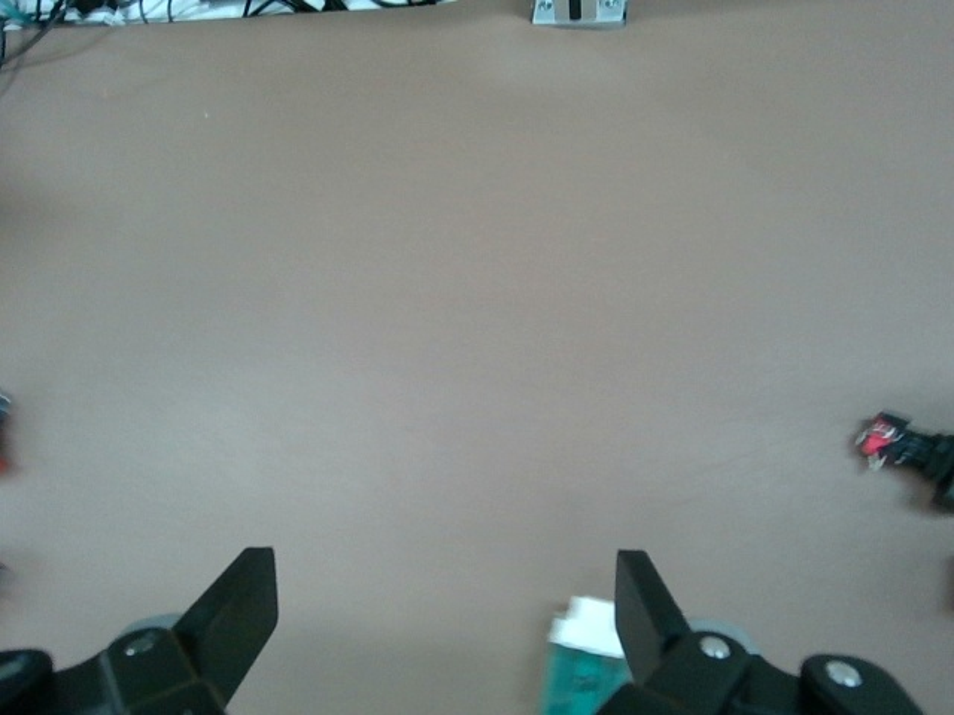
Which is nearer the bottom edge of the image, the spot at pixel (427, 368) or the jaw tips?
the jaw tips
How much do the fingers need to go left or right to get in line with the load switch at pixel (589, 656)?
right by 3 inches
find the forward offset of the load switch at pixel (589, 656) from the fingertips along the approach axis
6 inches
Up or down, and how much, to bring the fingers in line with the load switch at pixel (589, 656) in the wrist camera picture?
down by 4 inches
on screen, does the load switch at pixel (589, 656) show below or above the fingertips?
below
